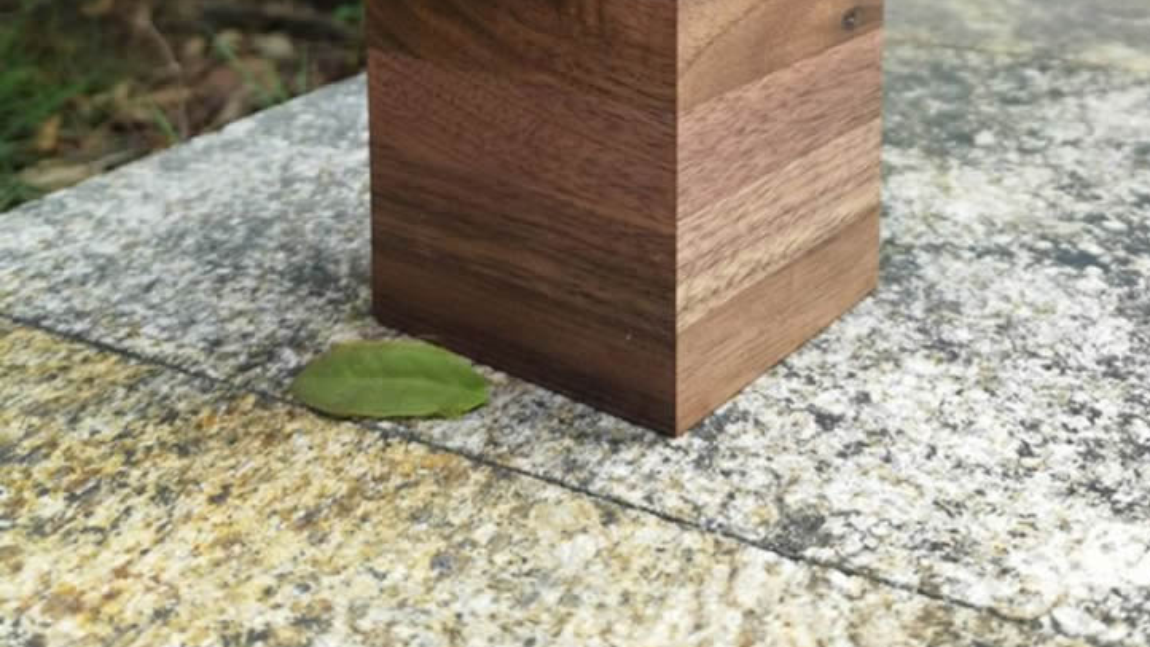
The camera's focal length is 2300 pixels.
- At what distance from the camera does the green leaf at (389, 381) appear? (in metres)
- about 0.451 meters
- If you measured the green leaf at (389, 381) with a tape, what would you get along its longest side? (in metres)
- about 0.038 meters
